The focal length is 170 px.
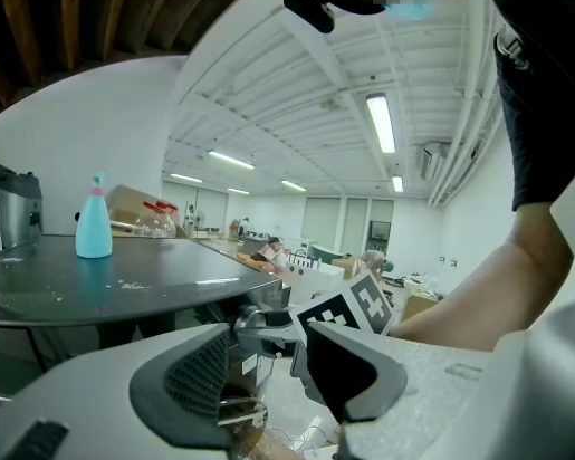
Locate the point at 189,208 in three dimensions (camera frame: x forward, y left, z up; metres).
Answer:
(5.438, 3.527, 0.820)

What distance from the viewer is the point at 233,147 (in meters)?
3.736

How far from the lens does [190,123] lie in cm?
264.2

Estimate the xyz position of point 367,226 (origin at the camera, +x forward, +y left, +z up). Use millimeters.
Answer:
(4969, -2477, 132)

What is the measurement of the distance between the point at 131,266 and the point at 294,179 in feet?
17.000

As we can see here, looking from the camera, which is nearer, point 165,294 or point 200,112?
point 165,294

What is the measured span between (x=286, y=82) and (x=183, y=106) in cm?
145.0

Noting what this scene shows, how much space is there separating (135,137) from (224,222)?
5153mm

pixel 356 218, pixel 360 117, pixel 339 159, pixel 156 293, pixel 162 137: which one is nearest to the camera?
pixel 156 293

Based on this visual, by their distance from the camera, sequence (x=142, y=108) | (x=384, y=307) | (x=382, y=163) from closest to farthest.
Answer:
(x=384, y=307) → (x=142, y=108) → (x=382, y=163)

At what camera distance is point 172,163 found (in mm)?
4793

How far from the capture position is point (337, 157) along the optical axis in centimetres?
357.1

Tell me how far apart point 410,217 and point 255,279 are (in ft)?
18.630

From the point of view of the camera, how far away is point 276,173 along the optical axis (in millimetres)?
5007

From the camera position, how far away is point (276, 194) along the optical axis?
5657mm

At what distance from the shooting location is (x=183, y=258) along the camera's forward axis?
0.368m

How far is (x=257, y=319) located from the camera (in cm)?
25.5

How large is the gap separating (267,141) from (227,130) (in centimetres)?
83.5

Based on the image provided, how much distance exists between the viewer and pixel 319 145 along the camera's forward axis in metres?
3.220

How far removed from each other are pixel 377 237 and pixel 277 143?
3970 mm

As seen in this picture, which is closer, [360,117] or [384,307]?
[384,307]

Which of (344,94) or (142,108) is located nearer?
(142,108)

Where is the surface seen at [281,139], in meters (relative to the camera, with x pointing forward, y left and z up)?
(3.180, 0.089, 1.847)
